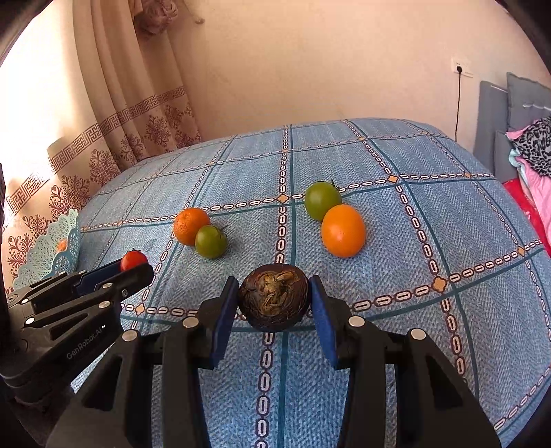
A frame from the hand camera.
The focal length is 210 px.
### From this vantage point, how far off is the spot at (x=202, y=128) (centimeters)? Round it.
102

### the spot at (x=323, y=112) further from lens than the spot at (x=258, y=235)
yes

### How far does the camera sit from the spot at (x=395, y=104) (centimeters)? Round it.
82

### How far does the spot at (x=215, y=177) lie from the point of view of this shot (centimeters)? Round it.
30

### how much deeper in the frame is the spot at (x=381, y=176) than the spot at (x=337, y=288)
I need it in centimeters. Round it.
7

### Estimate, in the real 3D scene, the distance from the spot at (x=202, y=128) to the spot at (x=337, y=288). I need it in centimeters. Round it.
113

